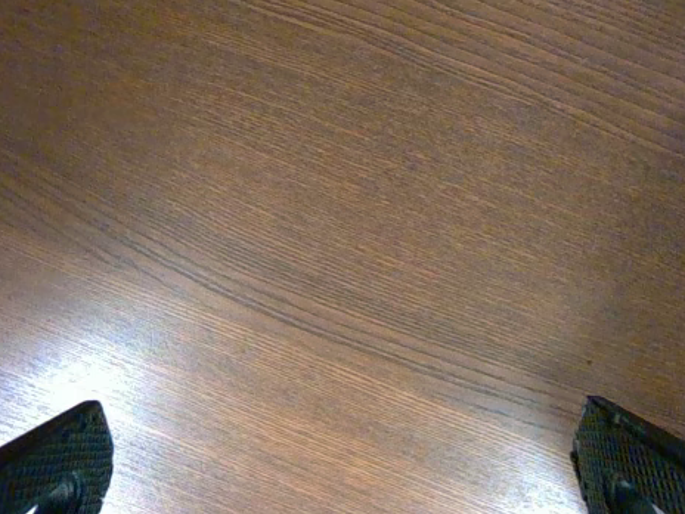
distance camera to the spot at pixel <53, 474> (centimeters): 8
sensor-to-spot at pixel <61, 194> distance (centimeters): 30
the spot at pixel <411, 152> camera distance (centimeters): 26
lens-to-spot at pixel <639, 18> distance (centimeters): 24
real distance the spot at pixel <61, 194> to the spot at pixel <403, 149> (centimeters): 21
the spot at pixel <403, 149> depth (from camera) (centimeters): 26
